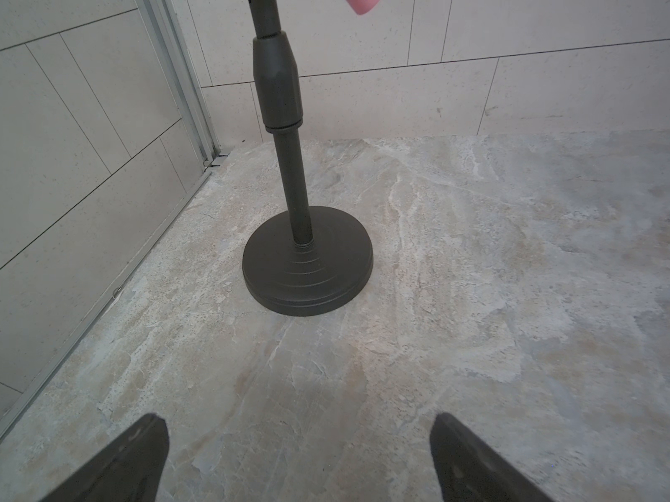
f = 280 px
Input: Camera-to-pixel (372, 418) range in m? Round it.
Output: 0.16
Input: Camera-to-pixel (601, 350) range in m? Round it.
Output: 0.18
Input: Camera-to-pixel (608, 357) range in m? Round it.
Output: 0.18
Input: Camera-to-pixel (512, 451) range in m? Round it.
Output: 0.15
Input: Camera-to-pixel (19, 393) range in m? Round it.
Output: 0.21
Input: Camera-to-pixel (594, 106) range in m? Round it.
Output: 0.37
Input: Looking at this photo, what's the depth of pixel (448, 372) in m? Round it.
Output: 0.18
Input: Now find how far pixel (608, 357) is from pixel (594, 106). (Unit: m) Round it.
Output: 0.31
